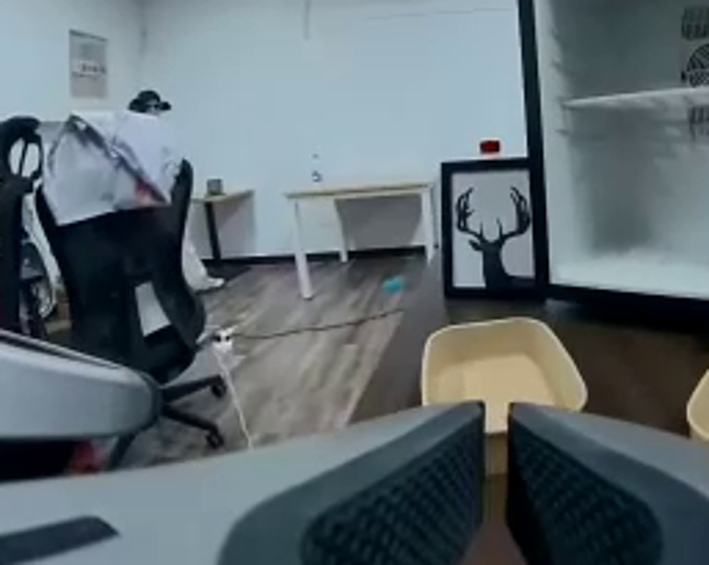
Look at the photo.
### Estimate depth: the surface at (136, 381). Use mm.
181 mm.

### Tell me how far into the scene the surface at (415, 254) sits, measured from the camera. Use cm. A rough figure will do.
377 cm.

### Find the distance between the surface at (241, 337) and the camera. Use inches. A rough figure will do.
102 in.

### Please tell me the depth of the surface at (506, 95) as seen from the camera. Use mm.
3165 mm.

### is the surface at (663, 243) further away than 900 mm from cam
No.

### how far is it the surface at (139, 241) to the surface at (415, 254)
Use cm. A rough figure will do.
267 cm.

